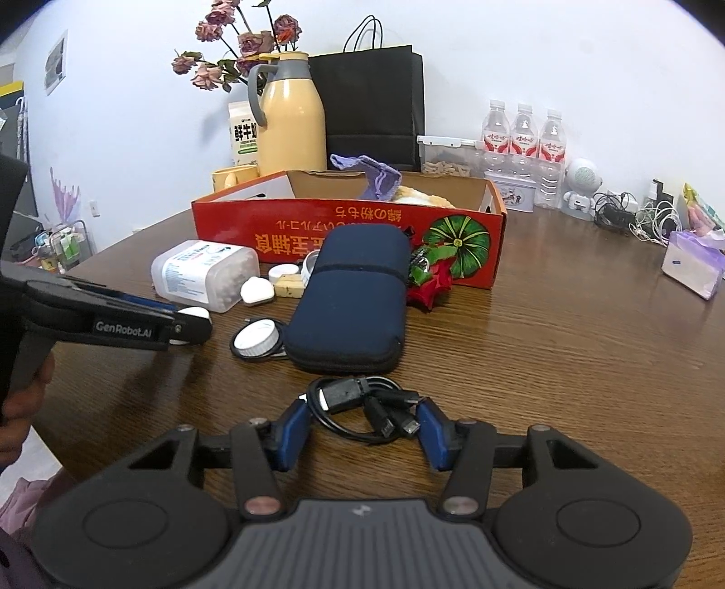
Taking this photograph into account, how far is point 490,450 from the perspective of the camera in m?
0.079

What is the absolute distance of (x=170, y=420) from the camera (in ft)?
0.544

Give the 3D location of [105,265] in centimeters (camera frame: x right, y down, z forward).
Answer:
(-39.1, -9.3, 39.5)

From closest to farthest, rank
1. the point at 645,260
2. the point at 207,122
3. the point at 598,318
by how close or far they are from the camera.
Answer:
the point at 598,318
the point at 645,260
the point at 207,122

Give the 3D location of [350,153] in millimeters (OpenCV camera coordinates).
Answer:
(-29, -373, 657)

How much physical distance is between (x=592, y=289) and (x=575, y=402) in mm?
193

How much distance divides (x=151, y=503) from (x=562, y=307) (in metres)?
0.310

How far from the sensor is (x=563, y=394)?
17.7cm

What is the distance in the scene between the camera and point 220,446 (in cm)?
8.9

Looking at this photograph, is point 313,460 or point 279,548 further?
point 313,460

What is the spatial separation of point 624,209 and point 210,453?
785mm

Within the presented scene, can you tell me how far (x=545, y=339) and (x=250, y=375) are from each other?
0.681 ft

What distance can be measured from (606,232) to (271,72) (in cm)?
71.1

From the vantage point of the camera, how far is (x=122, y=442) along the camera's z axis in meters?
0.148

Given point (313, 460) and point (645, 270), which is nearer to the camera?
point (313, 460)

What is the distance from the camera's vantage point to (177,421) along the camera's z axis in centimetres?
16.6

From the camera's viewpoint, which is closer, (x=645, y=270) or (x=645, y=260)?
(x=645, y=270)

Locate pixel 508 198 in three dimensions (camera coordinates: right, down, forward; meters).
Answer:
(0.277, -0.246, 0.569)

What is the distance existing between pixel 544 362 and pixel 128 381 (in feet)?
0.939

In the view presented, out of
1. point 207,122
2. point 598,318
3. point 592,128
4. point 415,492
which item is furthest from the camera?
point 207,122

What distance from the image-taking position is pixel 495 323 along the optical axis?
0.243m

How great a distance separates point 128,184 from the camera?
108.0cm

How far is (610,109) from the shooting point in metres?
0.469
